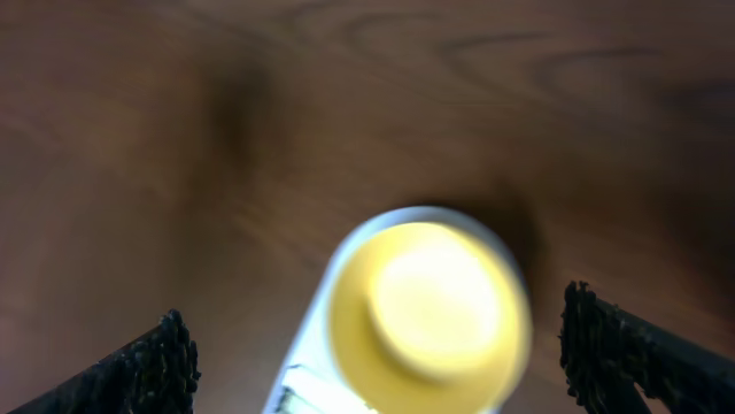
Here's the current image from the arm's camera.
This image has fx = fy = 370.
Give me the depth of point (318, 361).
Approximately 11.4 inches.

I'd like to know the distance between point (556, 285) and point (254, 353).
Approximately 10.2 inches.

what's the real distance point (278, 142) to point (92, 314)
Just about 10.6 inches.

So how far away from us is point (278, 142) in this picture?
Around 15.3 inches.

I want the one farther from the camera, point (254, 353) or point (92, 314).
Point (92, 314), by depth.

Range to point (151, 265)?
Point (151, 265) sits about 15.2 inches away.

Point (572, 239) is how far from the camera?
Point (572, 239) sits about 11.3 inches away.

